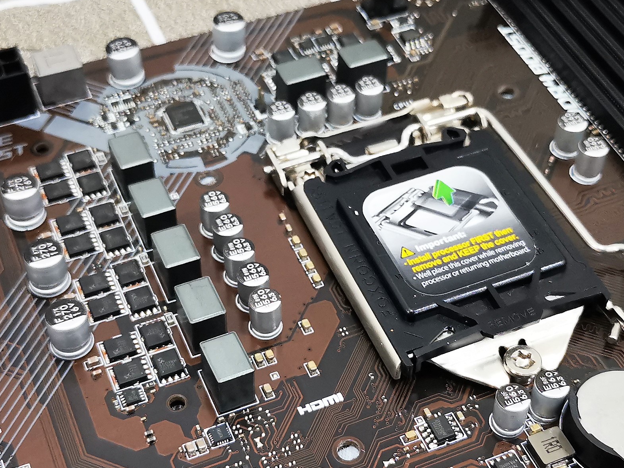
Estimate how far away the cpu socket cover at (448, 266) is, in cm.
22.9
